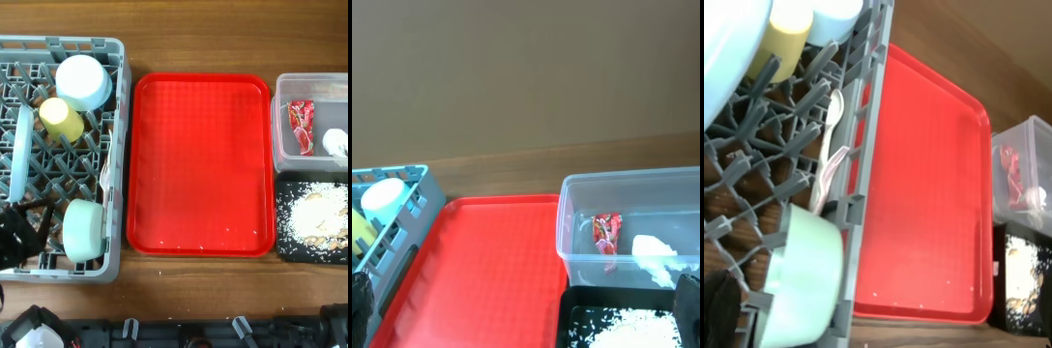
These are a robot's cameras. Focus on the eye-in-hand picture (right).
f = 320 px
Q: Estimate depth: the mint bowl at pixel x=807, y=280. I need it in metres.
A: about 0.233m
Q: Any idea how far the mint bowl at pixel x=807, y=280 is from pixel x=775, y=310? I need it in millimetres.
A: about 29mm
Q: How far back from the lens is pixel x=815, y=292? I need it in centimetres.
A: about 23.5cm
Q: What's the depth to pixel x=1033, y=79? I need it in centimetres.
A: about 81.7cm
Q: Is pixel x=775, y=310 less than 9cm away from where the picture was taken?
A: no
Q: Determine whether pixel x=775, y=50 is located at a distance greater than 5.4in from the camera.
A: yes
